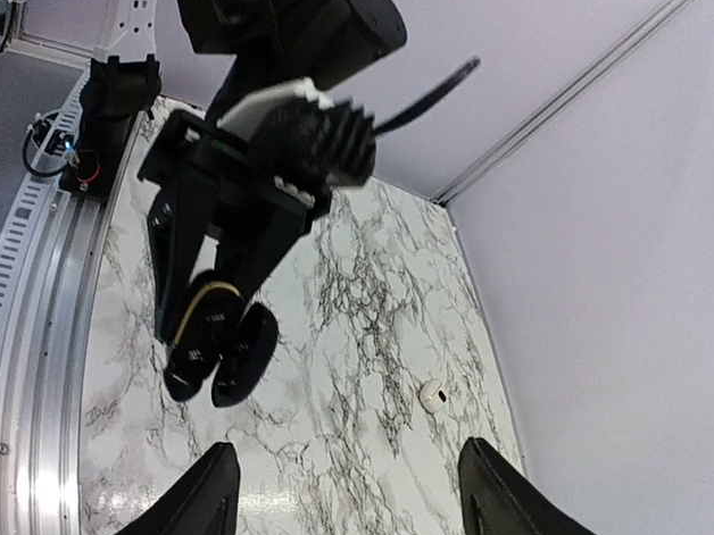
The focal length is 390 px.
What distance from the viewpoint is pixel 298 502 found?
373mm

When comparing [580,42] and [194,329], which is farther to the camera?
[580,42]

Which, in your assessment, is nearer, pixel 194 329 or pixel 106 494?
pixel 194 329

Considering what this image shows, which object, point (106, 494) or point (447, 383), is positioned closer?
point (106, 494)

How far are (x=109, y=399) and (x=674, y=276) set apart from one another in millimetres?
821

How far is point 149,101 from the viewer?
383 millimetres

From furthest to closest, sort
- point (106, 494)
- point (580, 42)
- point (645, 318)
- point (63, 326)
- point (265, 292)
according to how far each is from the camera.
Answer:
point (580, 42) → point (645, 318) → point (265, 292) → point (63, 326) → point (106, 494)

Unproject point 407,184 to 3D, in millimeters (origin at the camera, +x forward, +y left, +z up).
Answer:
(952, -126, 205)

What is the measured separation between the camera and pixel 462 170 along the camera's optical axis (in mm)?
945

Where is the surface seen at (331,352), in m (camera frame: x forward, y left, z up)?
(0.513, 0.034, -0.113)

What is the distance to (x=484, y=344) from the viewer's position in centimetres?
75.4

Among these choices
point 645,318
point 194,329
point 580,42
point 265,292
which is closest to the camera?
point 194,329

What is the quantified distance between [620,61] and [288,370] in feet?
2.964

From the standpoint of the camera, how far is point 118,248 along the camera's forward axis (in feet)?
1.294

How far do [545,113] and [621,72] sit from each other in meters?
0.212

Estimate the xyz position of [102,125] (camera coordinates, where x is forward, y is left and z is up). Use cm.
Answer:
(37.6, 30.1, 16.9)

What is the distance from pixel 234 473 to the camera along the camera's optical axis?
9.3 centimetres

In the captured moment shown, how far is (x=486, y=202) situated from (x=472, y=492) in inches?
34.68

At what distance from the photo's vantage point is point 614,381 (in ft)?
1.880

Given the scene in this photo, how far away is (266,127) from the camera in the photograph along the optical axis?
0.449ft

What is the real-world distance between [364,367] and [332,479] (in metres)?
0.167

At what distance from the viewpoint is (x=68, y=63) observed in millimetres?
455

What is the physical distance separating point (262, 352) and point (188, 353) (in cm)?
3.3
